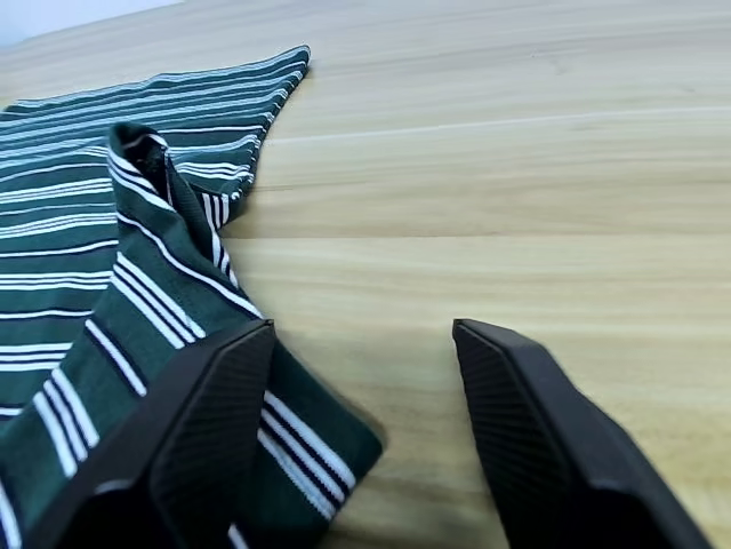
Distance of the surface at 551,96 from the lens? In cm, please. Round it. Format: JSON
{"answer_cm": 19}
Which is nearer to the camera, would you say: the surface at 643,122 or the surface at 25,500? Format: JSON
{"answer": "surface at 25,500"}
How far does the surface at 295,228 lie from the point of view of this shot? In cm, please. Round it. Format: JSON
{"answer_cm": 15}
Estimate depth: the surface at 283,352. In cm, please. Round it. Format: JSON
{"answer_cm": 10}
